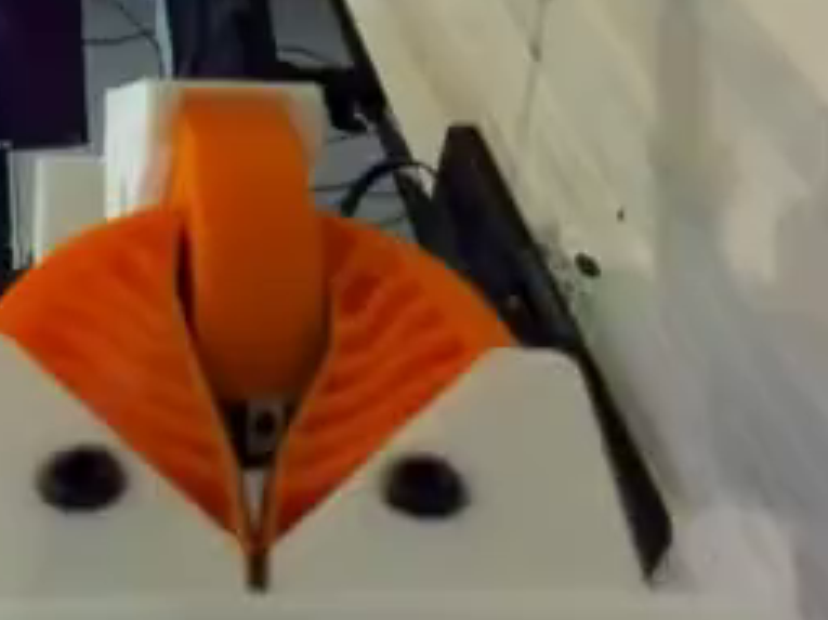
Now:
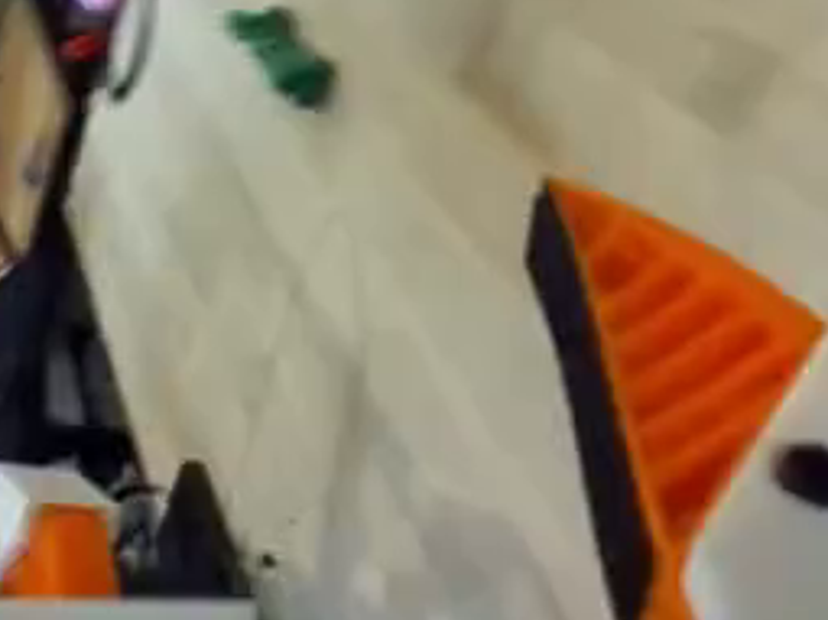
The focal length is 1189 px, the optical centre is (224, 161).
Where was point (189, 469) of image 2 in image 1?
[459, 135]
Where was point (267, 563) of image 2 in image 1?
[586, 268]
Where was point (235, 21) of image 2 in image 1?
out of view
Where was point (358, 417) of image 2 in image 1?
[728, 50]
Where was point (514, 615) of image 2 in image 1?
out of view
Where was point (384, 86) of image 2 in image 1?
out of view
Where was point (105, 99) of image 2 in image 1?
out of view
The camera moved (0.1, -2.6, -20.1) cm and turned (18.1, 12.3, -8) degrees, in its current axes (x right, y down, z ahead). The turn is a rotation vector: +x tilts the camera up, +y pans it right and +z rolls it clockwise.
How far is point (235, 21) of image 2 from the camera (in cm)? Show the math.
In image 1: out of view, so can't triangulate
Depth ≈ 68.7 cm
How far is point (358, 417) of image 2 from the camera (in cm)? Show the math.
In image 1: (728, 50)
Lens distortion: small
Without the rotation = (728, 50) rotated by (-18.1, -12.3, 8) degrees = (441, 478)
Parallax in x = 441 - 358 = 83 px
Pixels from centre = 441 - 224 = 217 px
Depth = (focal length × move right - pixels from centre × move ahead) / parallax = (1189 × 0.1 - 217 × (-20.1)) / 83 = (118.9 - (-4361.7)) / 83 = 4480.6 / 83 = 54.0 cm
